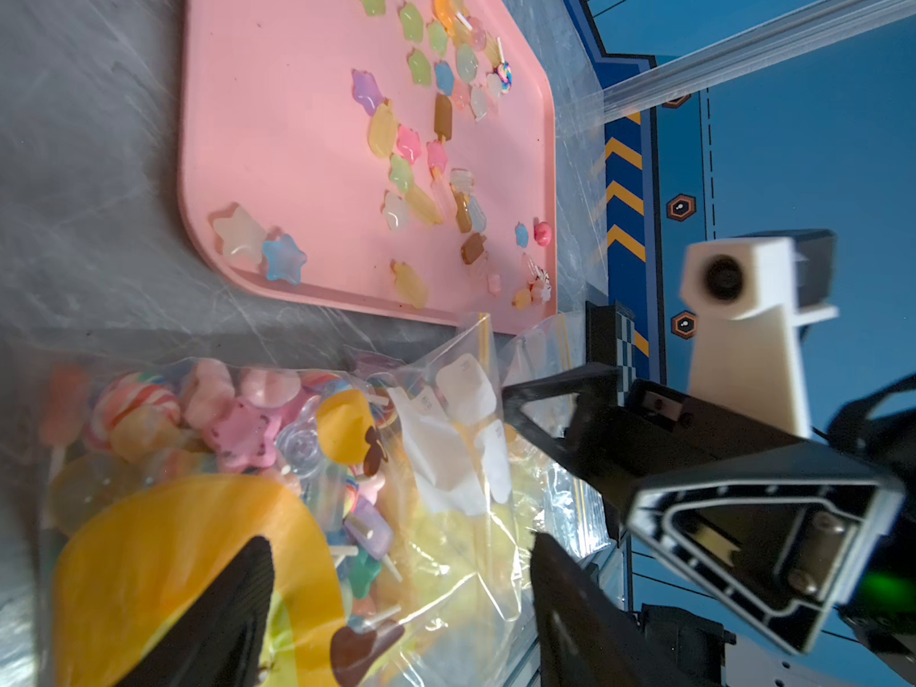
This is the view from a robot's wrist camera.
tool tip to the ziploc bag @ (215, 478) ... 56 millimetres
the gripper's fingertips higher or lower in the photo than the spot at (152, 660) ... Higher
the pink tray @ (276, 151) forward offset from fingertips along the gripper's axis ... 124 millimetres
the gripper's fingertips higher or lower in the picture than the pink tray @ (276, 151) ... Lower
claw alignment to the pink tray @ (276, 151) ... Left: 56 millimetres, up: 80 millimetres
